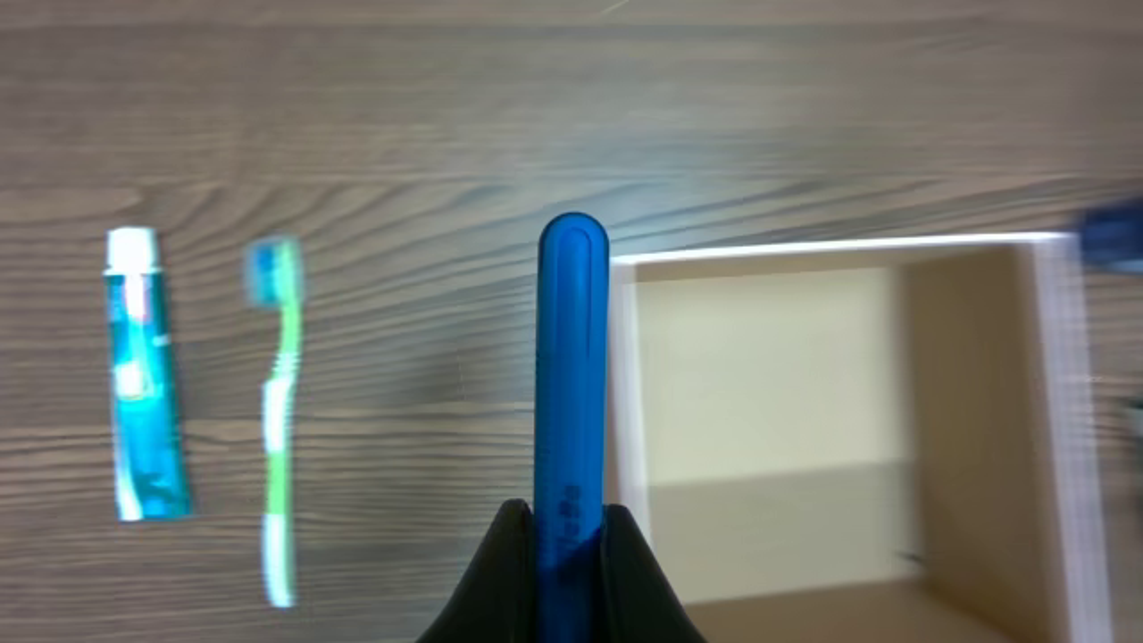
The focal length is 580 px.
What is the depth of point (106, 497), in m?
0.294
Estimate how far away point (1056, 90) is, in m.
0.352
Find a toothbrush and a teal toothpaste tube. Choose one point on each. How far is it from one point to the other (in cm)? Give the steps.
Toothbrush: pixel (275, 252), depth ≈ 30.6 cm
Teal toothpaste tube: pixel (152, 492), depth ≈ 28.8 cm
Offset across the image ≈ 13.3 cm
Depth offset = 30.6 - 28.8 = 1.8 cm
Distance = sqrt(offset across the image^2 + depth offset^2) = sqrt(13.3^2 + 1.8^2) = 13.4 cm
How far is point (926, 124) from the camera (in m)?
0.344
